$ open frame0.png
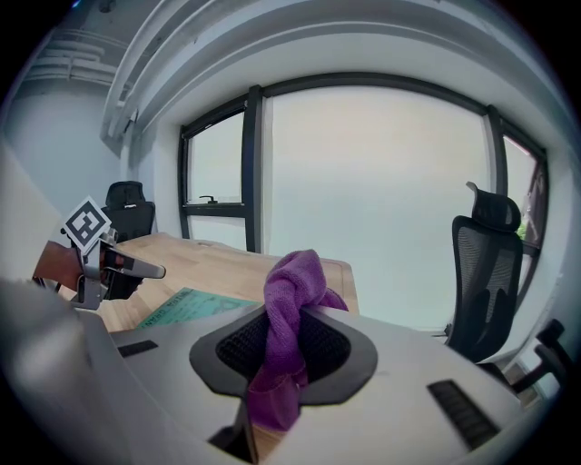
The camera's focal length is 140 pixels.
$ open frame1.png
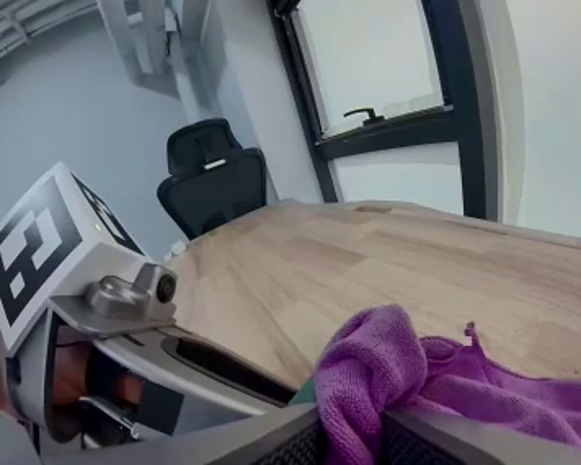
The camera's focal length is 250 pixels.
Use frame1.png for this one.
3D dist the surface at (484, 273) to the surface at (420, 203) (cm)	69.2
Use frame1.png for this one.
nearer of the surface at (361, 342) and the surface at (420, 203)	surface at (361, 342)
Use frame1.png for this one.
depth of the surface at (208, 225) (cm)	121.5
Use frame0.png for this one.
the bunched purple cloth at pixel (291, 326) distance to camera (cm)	9.0
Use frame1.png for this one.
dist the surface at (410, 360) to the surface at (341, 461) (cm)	5.2
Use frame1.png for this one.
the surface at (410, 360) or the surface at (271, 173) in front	surface at (410, 360)
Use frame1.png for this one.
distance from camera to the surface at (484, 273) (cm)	20.0
